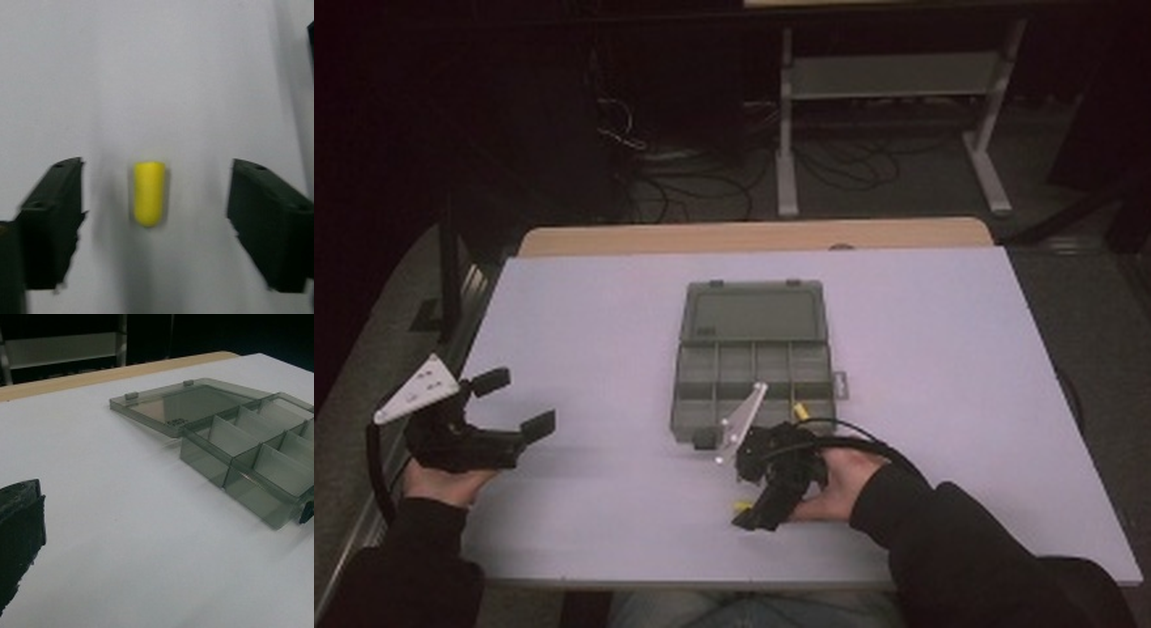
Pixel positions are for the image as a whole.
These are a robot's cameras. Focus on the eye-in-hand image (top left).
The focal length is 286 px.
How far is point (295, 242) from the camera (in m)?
0.06
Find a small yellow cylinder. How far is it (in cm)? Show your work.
Location: (149, 193)
Opposite edges: (149, 161), (149, 227)
Apparent size = 227 − 161 = 66 px
True size ≈ 2.5 cm
Distance from the camera = focal length × true size / apparent size = 286 × 2.5 / 66 = 10.8 cm
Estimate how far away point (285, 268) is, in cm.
6.6
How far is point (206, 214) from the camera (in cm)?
11.5
